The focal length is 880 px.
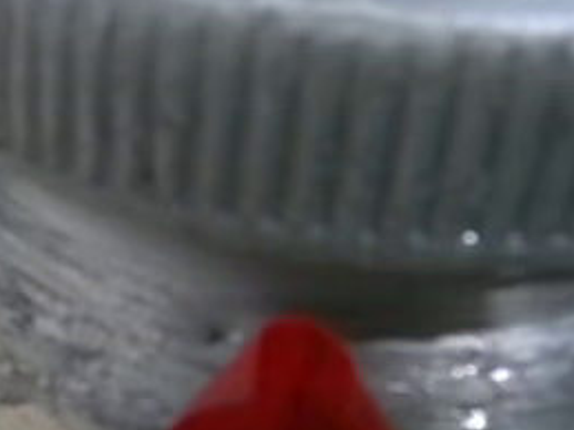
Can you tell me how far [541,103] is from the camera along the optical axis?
0.053m

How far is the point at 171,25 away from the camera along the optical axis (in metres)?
0.051

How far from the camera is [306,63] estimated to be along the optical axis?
0.051 metres

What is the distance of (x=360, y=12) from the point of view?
5.1 cm

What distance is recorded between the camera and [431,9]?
5.2 cm

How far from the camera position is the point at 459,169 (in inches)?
2.14

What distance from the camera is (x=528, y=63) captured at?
52 mm

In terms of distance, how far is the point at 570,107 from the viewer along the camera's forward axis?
0.176 feet

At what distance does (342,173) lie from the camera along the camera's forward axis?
0.054 m
